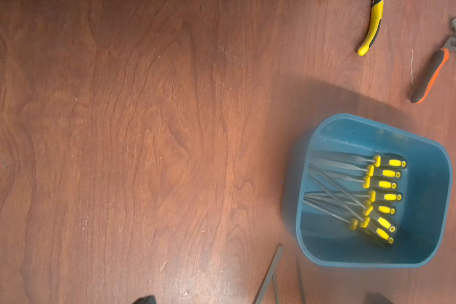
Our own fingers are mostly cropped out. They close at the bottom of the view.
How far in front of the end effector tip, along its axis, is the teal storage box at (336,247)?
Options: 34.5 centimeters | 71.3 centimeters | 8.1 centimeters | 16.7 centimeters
16.7 centimeters
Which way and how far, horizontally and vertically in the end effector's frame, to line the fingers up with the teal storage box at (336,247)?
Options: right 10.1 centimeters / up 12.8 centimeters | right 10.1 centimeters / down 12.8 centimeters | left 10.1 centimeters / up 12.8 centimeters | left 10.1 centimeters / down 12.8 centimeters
right 10.1 centimeters / down 12.8 centimeters
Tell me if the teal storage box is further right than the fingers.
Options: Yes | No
Yes
